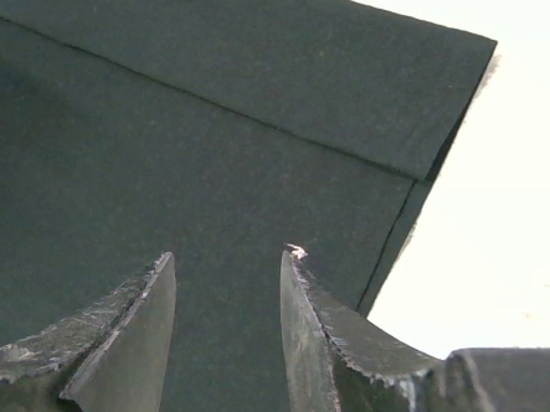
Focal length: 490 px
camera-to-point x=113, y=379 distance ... 8.2 centimetres.
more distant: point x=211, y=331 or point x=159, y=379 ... Point x=211, y=331.
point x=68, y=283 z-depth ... 35.1 centimetres.
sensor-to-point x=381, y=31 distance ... 32.7 centimetres.
